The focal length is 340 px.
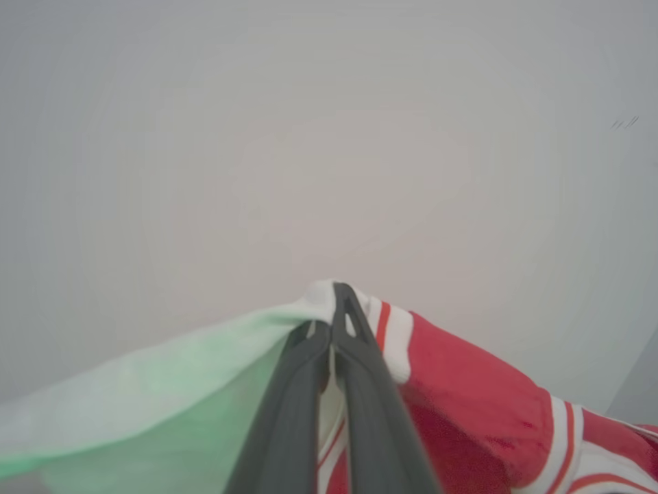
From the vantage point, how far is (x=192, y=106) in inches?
11.14

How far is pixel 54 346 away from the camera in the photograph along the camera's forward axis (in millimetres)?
270

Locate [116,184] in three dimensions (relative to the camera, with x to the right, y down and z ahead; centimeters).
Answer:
(-17.9, -5.2, 28.1)

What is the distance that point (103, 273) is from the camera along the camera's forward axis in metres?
0.278

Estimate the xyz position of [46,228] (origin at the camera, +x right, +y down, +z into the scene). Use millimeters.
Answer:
(-233, -15, 274)

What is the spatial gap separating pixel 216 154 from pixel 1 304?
21.5 cm

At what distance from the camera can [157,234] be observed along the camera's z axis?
286 mm

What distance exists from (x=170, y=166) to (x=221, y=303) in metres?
0.127

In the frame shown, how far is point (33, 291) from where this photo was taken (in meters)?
0.270

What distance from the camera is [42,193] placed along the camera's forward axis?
0.909 ft

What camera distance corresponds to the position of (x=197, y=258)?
295 millimetres

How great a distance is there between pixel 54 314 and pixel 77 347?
0.107 ft

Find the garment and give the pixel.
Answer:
(472, 398)

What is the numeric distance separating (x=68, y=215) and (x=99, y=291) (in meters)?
0.070

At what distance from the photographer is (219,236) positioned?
0.981ft
